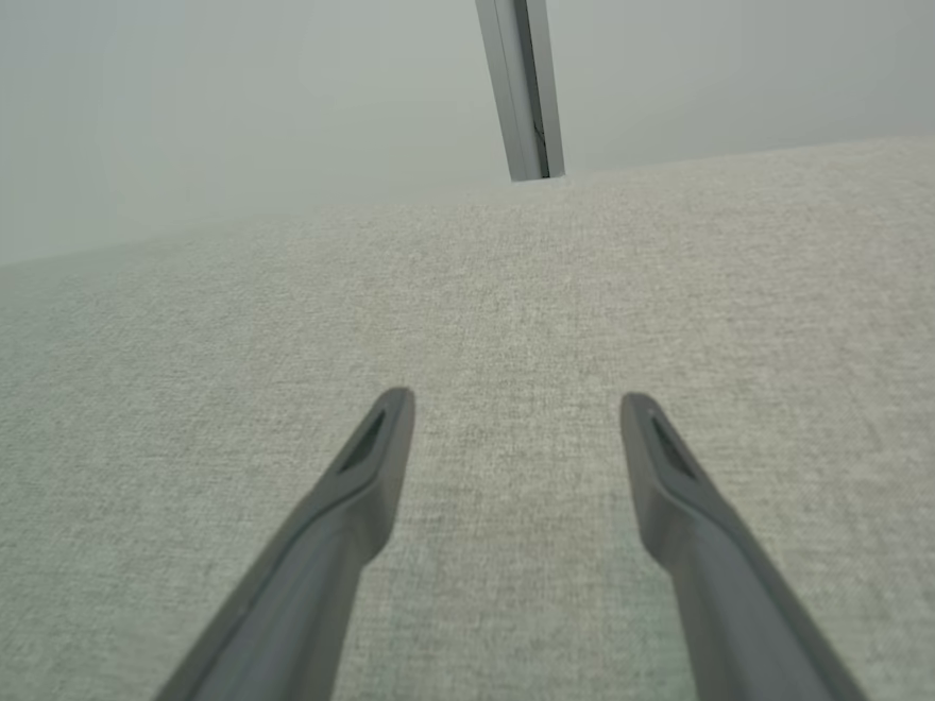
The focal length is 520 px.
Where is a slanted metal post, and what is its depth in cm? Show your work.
Position in the image: (522, 84)
Edge pixels: (493, 91), (555, 84)
Span in pixels = √((555 - 493)² + (91 - 84)²) = 62 px
Actual span ≈ 6.6 cm
Depth = focal length × actual span / span in pixels = 520 × 6.6 / 62 = 55.4 cm
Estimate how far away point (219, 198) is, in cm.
66.6
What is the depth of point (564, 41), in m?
0.507
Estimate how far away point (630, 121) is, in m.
0.547
